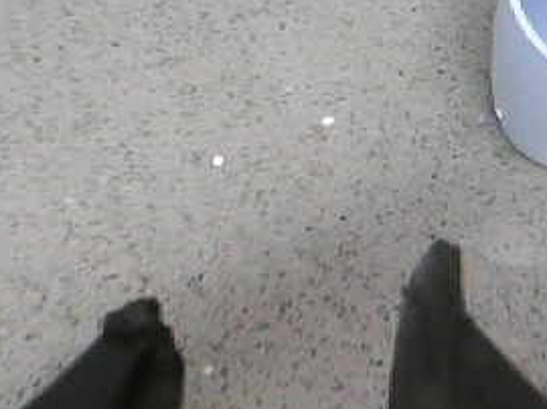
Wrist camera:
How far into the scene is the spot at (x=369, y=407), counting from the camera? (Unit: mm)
It's about 361 mm away.
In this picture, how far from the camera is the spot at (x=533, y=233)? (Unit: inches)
The depth is 14.8 in.
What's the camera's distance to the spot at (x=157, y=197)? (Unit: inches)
Estimated at 15.4 in.
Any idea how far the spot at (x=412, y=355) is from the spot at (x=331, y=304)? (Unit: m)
Approximately 0.254 m.
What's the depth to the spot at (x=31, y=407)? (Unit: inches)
Its depth is about 3.7 in.
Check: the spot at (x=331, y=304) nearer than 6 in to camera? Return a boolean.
False
